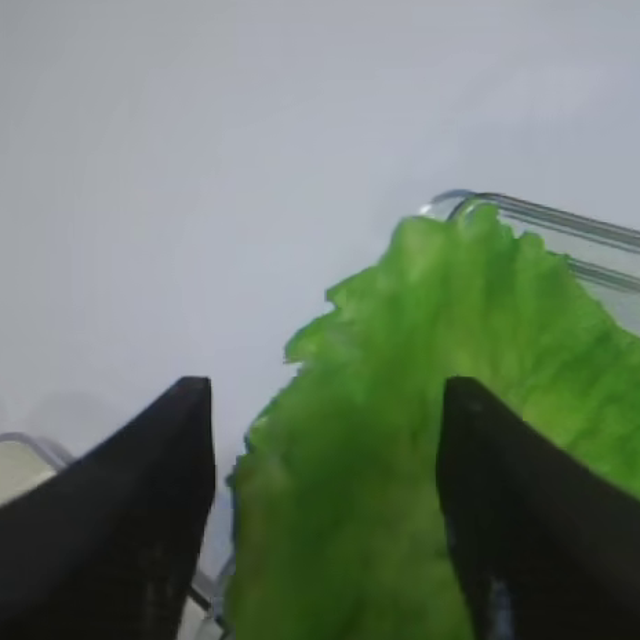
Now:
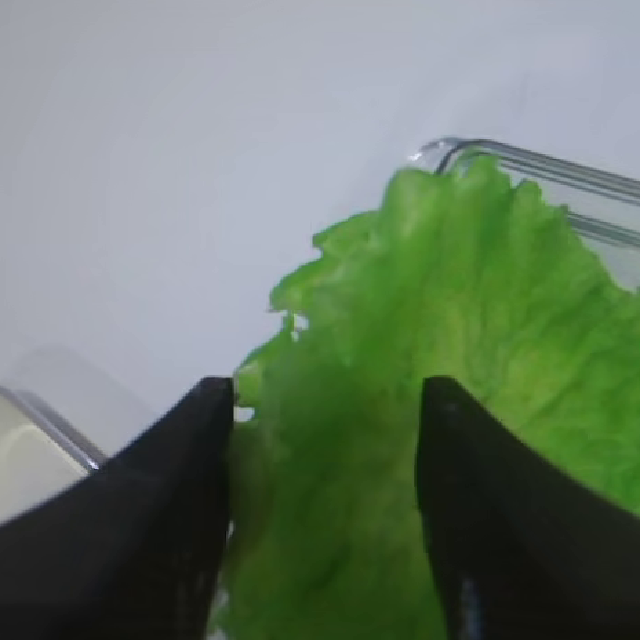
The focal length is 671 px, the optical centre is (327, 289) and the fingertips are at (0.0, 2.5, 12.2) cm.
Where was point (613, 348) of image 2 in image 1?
[624, 393]
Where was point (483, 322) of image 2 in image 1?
[493, 367]
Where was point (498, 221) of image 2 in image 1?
[503, 269]
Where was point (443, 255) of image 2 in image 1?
[451, 298]
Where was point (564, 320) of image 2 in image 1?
[574, 366]
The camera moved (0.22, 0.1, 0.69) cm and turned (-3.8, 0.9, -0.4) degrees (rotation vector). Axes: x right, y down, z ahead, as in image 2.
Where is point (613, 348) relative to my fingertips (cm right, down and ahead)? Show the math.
Same point in image 1: (624, 393)
Lens distortion: small
Corrected for the turn = (624, 393) rotated by (3.8, -0.9, 0.4) degrees = (609, 349)
Shift in x = 609 - 613 = -4 px, too small to triangulate
Depth ~ 15.7 cm
Right of the camera = (x - centre x) * depth / focal length = (613 - 327) * 15.7 / 671 = 6.7 cm
Down from the camera = (y - centre y) * depth / focal length = (348 - 289) * 15.7 / 671 = 1.4 cm
Offset = (right, down, depth) - fingertips = (6.7, 1.4, 15.7) - (0.0, 2.5, 12.2) = (6.7, -1.1, 3.5) cm
Between the fingers? no
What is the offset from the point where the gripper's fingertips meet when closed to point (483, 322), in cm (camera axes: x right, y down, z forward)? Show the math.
Same point in image 1: (493, 367)
Lens distortion: small
Corrected for the turn = (493, 367) rotated by (3.8, -0.9, 0.4) degrees = (481, 323)
Shift in x = 481 - 483 = -2 px, too small to triangulate
Depth ~ 14.6 cm
Right of the camera = (x - centre x) * depth / focal length = (483 - 327) * 14.6 / 671 = 3.4 cm
Down from the camera = (y - centre y) * depth / focal length = (322 - 289) * 14.6 / 671 = 0.7 cm
Offset = (right, down, depth) - fingertips = (3.4, 0.7, 14.6) - (0.0, 2.5, 12.2) = (3.4, -1.8, 2.4) cm
Between the fingers? no
